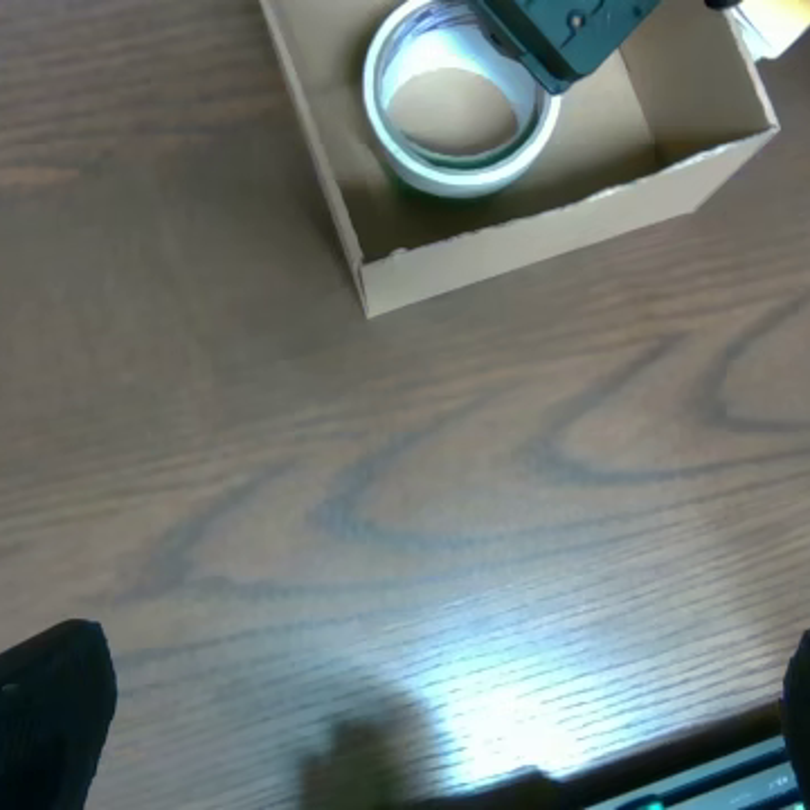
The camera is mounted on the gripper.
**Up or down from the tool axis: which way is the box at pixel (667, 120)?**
Up.

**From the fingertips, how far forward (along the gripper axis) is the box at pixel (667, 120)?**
0.352 m.

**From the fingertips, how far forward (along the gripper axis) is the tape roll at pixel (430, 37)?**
0.343 m.

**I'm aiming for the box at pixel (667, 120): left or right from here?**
Right.

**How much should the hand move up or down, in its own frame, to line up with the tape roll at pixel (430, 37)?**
Up 0.078 m.

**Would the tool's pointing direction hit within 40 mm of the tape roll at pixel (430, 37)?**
No.

